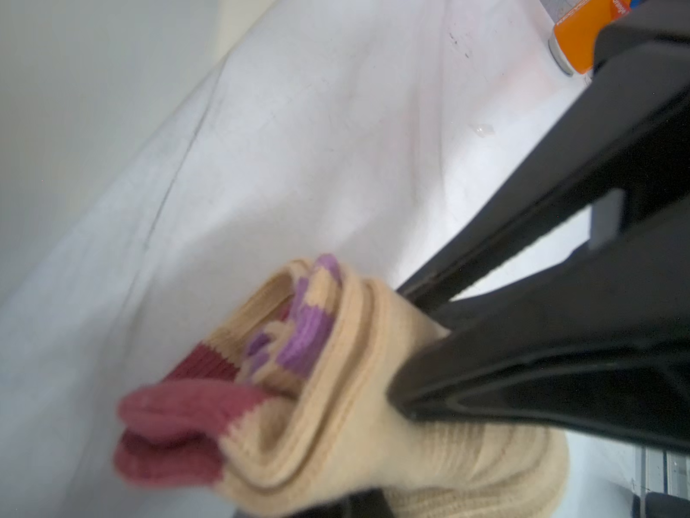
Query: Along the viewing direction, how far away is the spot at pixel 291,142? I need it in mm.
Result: Around 126 millimeters.
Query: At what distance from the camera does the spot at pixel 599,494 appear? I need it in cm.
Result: Around 17.4 centimeters.
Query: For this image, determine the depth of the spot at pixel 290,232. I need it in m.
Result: Around 0.115 meters.
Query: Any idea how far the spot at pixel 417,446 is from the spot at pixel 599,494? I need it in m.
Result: Around 0.190 meters.
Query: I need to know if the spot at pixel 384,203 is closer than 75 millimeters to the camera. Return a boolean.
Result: False
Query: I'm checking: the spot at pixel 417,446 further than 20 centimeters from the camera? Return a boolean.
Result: False
